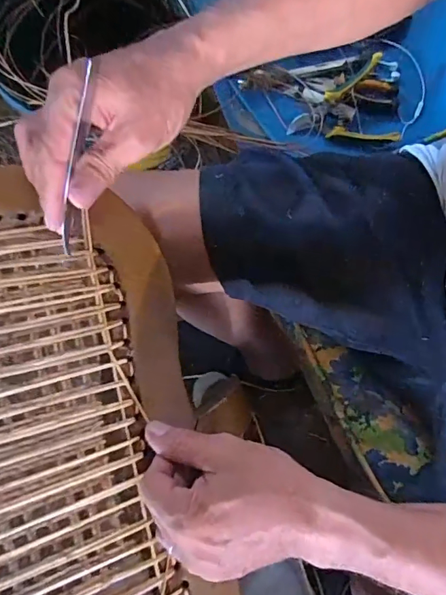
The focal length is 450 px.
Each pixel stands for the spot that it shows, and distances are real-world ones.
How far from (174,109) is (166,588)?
13.44 inches

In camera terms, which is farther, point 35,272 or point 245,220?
point 245,220

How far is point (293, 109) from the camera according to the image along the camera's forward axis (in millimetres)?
733

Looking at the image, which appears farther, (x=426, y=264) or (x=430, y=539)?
(x=426, y=264)

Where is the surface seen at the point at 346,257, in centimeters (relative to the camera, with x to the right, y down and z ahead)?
(12.0, -3.9, 41.4)

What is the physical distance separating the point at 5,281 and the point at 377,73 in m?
0.664

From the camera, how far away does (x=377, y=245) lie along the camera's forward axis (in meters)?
0.400

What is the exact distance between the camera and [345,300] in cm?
43.7

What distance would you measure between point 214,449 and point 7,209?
0.228m

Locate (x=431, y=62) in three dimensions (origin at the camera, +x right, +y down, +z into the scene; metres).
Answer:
(0.327, -0.367, 0.646)

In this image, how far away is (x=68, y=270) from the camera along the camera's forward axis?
0.354m

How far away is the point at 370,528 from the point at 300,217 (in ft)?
0.831

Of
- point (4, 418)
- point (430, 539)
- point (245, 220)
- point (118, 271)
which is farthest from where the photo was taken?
point (245, 220)

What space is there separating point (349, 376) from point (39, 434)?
0.304 metres

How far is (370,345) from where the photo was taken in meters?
0.452

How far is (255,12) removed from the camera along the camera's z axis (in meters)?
0.286

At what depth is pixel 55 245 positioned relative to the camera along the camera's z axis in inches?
13.89

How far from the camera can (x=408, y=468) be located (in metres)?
0.455

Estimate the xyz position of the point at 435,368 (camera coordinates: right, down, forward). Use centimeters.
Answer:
(20.7, 6.7, 41.6)

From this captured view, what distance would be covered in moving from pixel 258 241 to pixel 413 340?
18.0 cm

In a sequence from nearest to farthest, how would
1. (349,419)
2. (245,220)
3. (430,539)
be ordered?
(430,539), (245,220), (349,419)

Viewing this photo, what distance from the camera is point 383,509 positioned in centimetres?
29.3
